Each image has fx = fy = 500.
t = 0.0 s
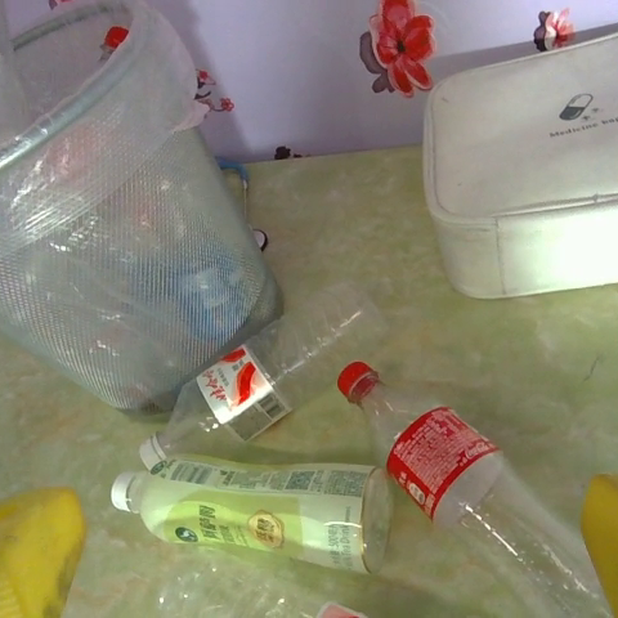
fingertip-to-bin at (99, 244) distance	27 centimetres.
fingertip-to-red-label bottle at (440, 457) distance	23 centimetres.
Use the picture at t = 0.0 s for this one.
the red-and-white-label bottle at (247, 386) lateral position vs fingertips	6 centimetres to the left.
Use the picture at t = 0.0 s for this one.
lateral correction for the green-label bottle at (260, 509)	Left.
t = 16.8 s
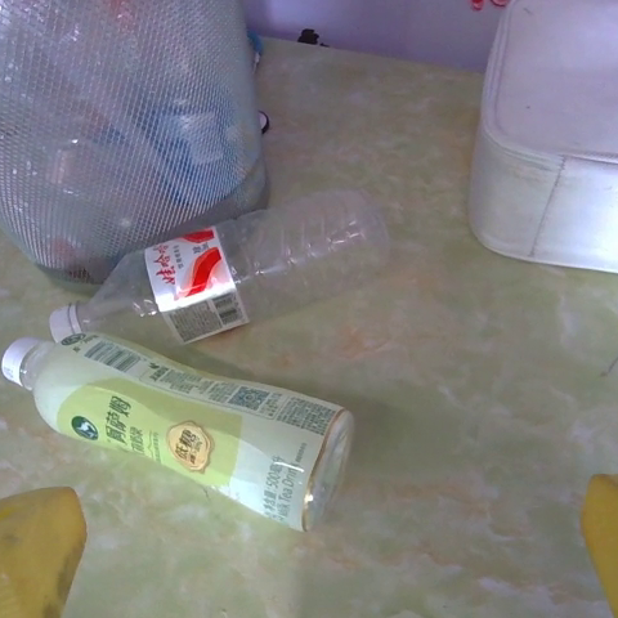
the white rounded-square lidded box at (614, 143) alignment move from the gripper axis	18 centimetres to the right, 4 centimetres up.
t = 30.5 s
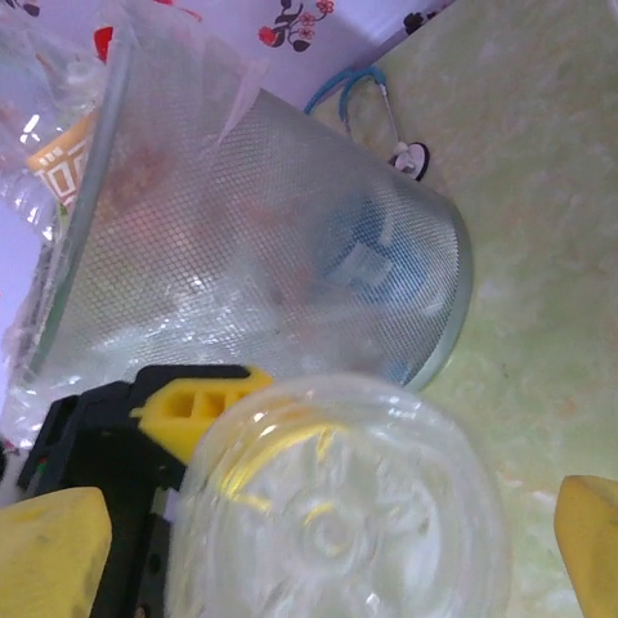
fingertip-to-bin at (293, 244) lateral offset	2 centimetres to the left.
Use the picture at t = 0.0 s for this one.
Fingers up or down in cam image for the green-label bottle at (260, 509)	Down.
